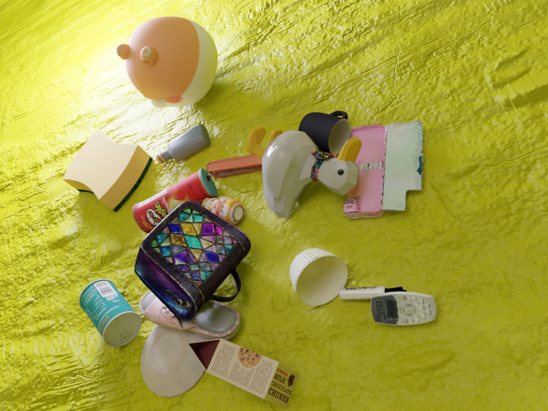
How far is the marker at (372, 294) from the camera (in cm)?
100.6
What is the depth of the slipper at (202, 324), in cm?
117.5
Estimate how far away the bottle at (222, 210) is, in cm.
128.2
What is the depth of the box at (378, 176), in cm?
112.3
